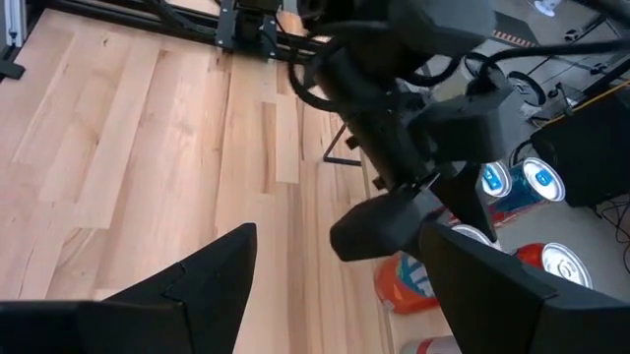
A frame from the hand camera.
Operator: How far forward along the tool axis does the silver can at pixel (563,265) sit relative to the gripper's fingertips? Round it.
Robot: 15 cm
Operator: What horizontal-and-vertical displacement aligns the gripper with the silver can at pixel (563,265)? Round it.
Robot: 23 cm to the right, 12 cm down
